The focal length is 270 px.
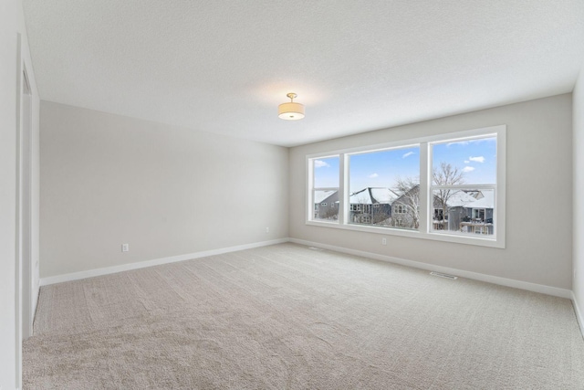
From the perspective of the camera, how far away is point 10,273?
147cm

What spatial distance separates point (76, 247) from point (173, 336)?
8.55 ft

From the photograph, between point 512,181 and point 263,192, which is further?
point 263,192

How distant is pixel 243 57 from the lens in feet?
8.04

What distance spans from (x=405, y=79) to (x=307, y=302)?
2729mm

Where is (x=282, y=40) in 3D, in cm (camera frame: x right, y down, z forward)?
(-8, -127, 220)

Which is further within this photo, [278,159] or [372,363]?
[278,159]

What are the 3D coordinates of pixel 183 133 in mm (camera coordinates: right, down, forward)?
(-2016, -1140, 4980)

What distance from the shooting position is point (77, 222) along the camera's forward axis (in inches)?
152

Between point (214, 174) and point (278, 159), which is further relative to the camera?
point (278, 159)

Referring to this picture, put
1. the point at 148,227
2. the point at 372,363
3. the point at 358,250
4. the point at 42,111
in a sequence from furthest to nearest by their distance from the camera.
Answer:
1. the point at 358,250
2. the point at 148,227
3. the point at 42,111
4. the point at 372,363

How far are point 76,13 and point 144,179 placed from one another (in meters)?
2.97

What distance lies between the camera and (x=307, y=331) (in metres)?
2.47

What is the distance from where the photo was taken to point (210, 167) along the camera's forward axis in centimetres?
537

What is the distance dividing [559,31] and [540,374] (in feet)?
8.35

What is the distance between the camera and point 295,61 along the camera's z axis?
253cm

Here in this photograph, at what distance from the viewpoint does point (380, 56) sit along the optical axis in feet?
7.98

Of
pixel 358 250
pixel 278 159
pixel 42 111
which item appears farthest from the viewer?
pixel 278 159

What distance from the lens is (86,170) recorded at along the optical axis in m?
3.95

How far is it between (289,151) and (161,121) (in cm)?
318

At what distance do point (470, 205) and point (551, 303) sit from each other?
59.6 inches

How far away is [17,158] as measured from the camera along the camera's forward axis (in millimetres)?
1649

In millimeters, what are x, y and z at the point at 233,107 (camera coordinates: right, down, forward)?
(-844, -1256, 3830)
